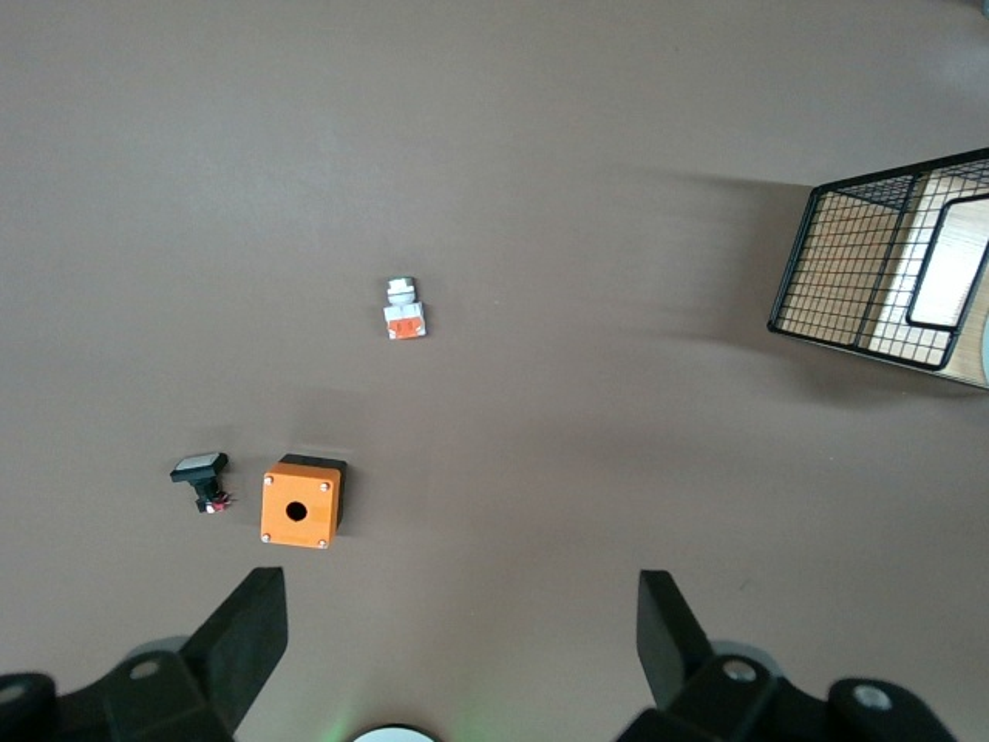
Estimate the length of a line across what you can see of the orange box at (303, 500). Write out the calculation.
Physical size ≈ 7.7 cm
Edge pixels: (263, 496), (339, 505)
Size in the image = √((339 − 263)² + (505 − 496)²) = 77 px
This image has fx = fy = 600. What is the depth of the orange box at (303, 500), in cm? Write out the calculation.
Distance from the camera = focal length × physical size ÷ size in the image = 600 × 7.7 ÷ 77 = 60.0 cm
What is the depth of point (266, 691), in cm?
72.7
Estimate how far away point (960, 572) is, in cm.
72.1
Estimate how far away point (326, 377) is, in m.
0.655
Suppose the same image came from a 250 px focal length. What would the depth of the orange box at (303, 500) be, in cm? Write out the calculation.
Distance from the camera = focal length × physical size ÷ size in the image = 250 × 7.7 ÷ 77 = 25.0 cm
